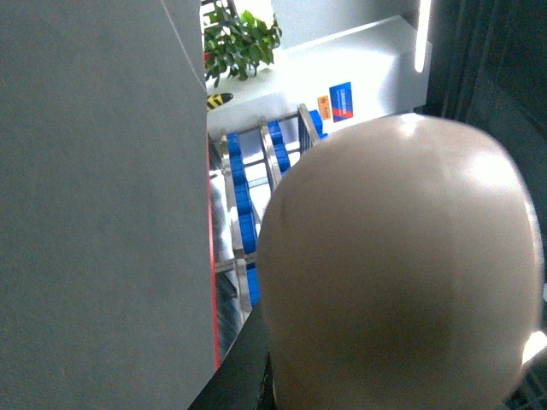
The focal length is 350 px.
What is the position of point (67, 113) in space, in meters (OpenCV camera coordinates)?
(-0.248, -0.116, 0.394)

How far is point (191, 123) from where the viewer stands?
3.120 feet

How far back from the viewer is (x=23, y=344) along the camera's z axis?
9.99 inches

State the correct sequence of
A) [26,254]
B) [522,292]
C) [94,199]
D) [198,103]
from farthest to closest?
[198,103], [94,199], [26,254], [522,292]

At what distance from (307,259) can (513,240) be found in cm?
3.6

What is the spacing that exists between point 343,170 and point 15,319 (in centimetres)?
29.6

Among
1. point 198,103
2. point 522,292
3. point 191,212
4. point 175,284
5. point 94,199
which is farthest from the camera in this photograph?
point 198,103

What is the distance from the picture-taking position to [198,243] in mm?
719

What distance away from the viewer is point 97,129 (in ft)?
1.478

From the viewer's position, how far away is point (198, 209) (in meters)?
0.790

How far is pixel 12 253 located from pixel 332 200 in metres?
0.302

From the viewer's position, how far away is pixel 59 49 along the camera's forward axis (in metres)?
0.416

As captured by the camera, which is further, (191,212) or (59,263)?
(191,212)

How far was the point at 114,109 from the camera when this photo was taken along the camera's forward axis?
518 millimetres

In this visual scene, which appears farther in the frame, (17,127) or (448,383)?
(17,127)

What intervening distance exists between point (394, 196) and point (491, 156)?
0.85 inches

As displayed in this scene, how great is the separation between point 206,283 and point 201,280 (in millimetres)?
26

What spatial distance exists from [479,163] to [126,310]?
0.412 metres

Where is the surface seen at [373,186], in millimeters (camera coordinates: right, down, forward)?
(17, -5, 62)

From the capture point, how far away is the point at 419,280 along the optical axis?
5.8cm

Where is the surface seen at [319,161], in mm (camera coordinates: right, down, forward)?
(8, -11, 70)

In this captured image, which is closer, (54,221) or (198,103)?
(54,221)

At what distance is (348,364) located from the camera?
0.063 m
